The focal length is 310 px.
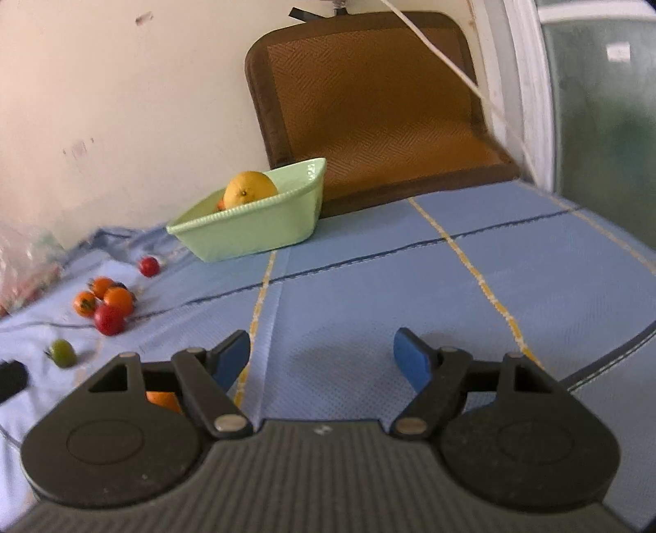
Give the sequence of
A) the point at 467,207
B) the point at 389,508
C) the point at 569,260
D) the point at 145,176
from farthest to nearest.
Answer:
the point at 145,176
the point at 467,207
the point at 569,260
the point at 389,508

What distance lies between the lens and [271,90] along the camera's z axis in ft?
1.279

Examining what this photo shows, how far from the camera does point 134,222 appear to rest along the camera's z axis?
0.488 metres

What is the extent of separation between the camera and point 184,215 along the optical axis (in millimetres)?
340

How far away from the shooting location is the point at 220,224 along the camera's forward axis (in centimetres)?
27.7

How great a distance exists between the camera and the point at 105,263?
40.3 cm

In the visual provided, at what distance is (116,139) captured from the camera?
40.8 cm

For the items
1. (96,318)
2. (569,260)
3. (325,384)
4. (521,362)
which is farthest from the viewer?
(96,318)

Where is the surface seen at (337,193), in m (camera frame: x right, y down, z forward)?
(0.020, -0.096, 0.401)

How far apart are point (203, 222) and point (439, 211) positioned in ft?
0.768

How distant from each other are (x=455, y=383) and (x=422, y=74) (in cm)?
47.9

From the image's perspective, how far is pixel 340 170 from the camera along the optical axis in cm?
45.4

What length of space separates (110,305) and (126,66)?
0.410 metres

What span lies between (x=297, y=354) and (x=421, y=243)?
0.467ft

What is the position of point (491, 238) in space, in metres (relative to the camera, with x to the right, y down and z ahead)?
(0.141, -0.023, 0.226)

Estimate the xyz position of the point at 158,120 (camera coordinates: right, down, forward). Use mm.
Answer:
(-267, -237, 408)

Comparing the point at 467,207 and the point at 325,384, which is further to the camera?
the point at 467,207

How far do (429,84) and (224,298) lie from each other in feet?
1.428

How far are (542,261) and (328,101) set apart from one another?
36.2 centimetres

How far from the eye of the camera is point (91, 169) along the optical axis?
42.4 cm

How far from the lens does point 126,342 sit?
212 millimetres

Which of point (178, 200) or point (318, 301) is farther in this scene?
point (178, 200)

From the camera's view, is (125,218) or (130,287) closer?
(130,287)
